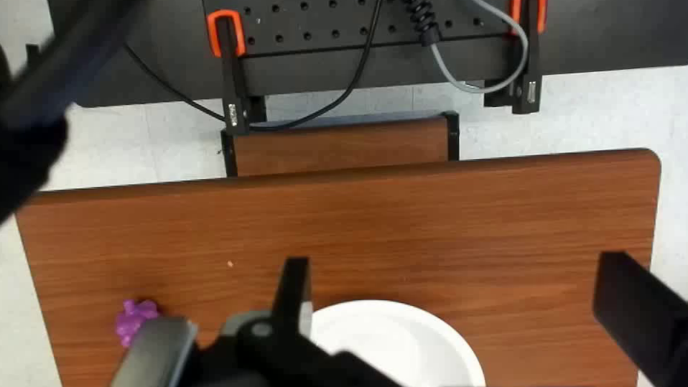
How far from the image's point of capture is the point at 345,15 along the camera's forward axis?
45.7 cm

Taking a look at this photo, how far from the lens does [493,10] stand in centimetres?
43.4

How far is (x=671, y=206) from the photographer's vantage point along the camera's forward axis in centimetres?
124.6

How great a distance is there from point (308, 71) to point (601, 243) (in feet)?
1.039

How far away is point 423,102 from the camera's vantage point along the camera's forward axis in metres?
1.151

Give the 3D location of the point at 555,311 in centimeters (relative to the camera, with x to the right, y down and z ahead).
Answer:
(21.0, 11.7, 51.1)

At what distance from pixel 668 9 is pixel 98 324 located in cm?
59.6

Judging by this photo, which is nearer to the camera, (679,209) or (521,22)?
(521,22)

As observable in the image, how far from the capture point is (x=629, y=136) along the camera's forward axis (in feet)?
3.945

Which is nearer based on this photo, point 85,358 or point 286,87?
point 286,87

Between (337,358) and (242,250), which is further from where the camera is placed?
(242,250)

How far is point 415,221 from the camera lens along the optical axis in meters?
0.484

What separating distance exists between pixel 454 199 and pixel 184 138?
88.2cm

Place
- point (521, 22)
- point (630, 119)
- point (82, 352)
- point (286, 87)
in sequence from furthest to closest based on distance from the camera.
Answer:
point (630, 119), point (82, 352), point (286, 87), point (521, 22)

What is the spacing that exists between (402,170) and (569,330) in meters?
0.239

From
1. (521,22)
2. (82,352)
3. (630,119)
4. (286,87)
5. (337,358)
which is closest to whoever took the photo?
(337,358)

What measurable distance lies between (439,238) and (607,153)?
6.67 inches

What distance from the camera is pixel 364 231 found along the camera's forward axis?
488 mm

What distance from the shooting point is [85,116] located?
120.5cm

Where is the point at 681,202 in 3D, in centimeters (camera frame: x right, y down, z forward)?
(81.6, 2.2, 124.3)

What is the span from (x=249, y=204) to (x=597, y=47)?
0.339 meters

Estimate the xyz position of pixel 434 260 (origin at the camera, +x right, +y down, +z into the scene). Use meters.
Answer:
(0.087, 0.064, 0.496)

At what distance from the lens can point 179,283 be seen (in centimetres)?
50.7
